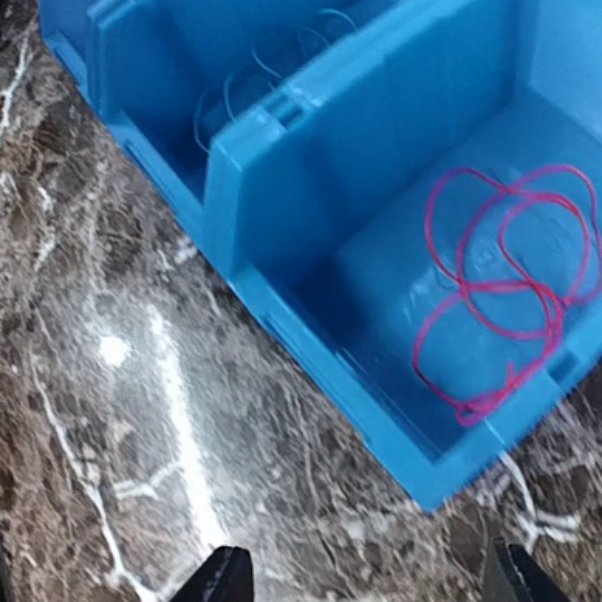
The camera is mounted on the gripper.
1. The blue plastic three-compartment bin at (x=495, y=54), left of the hand or right of it? Use a full sentence.
To grasp the blue plastic three-compartment bin at (x=495, y=54), the jaws have to slide right.
2. How far does the arm still need to advance before the fingertips are even with the blue plastic three-compartment bin at (x=495, y=54)? Use a full sentence.
The remaining forward travel before the fingers are even with the blue plastic three-compartment bin at (x=495, y=54) is 9.2 inches.
3. To have my jaws aim straight at the blue plastic three-compartment bin at (x=495, y=54), which way in my camera view: up or down? Use a full sentence.
Pointing the TCP at the blue plastic three-compartment bin at (x=495, y=54) means moving it in the image up.
